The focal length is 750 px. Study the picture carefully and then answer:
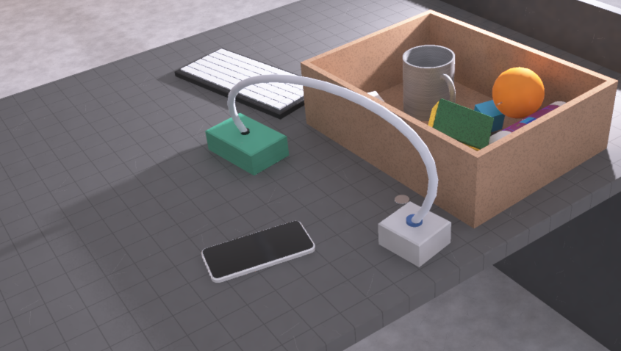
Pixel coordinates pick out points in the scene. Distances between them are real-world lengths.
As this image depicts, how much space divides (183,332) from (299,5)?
1.044 metres

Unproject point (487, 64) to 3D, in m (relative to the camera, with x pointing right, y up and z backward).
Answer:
(0.311, 0.194, -1.319)

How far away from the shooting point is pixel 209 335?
931 mm

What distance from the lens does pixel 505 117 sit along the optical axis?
128.6 centimetres

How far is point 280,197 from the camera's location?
45.51 inches

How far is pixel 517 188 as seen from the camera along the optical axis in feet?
3.544

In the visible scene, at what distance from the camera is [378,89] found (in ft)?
4.562

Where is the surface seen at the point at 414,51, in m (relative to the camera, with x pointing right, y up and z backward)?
(0.182, 0.216, -1.310)

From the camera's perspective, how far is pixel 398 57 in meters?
1.386

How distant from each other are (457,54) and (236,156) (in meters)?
0.458

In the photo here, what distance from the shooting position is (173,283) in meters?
1.016

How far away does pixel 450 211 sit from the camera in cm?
108.6

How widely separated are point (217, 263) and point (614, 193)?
603 millimetres

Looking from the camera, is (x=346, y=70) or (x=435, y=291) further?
(x=346, y=70)

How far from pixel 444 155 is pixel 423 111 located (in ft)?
0.849

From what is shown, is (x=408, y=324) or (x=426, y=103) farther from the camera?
(x=408, y=324)
